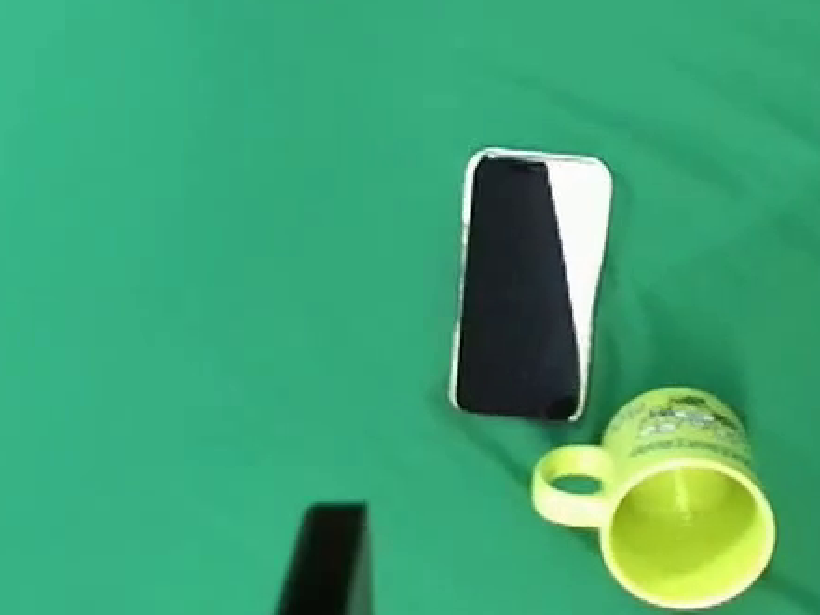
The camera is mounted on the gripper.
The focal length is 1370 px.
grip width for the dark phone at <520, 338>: 0.061 m
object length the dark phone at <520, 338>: 0.142 m
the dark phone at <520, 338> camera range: 0.743 m
